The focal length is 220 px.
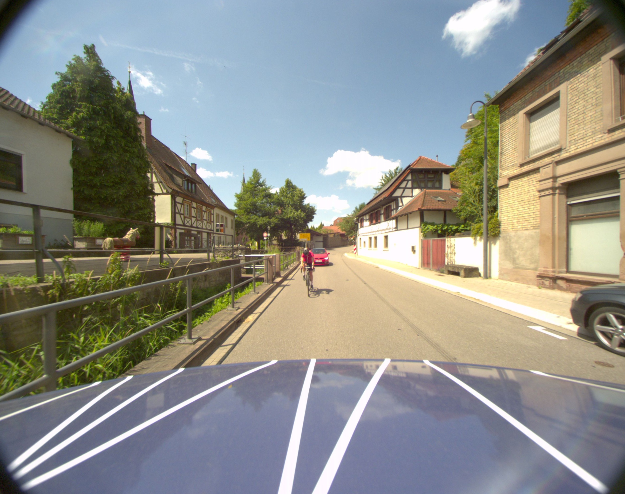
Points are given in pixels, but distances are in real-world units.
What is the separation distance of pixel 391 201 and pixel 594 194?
41.5 ft

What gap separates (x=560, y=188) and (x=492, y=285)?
12.4 ft

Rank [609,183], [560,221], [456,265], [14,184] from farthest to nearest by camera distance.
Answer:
[14,184] → [456,265] → [560,221] → [609,183]

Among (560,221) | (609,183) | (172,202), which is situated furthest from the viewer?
(172,202)

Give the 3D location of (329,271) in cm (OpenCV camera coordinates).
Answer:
(109, 147, 1496)

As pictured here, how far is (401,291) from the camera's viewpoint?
789 centimetres

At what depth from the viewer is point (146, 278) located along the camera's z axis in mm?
4462

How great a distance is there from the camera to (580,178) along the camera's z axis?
19.6 feet

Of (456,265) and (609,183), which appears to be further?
(456,265)

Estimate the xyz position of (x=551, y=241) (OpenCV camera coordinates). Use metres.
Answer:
(7.22, -0.24, 6.65)

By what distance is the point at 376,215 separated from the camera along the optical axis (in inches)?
906

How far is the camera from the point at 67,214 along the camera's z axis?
39.6 ft

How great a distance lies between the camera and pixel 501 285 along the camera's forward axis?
827 cm

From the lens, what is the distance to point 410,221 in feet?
52.0

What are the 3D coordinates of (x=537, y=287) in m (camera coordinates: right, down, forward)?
(7.17, 1.23, 7.02)

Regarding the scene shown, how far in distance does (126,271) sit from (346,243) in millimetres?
66527

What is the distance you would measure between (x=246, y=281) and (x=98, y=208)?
11.8 meters

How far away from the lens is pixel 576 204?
20.6 ft

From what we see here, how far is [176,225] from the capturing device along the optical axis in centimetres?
1989

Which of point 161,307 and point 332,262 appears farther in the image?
point 332,262

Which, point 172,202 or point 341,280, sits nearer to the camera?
point 341,280

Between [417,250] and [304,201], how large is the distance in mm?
32796

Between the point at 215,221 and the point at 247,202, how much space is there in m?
11.5
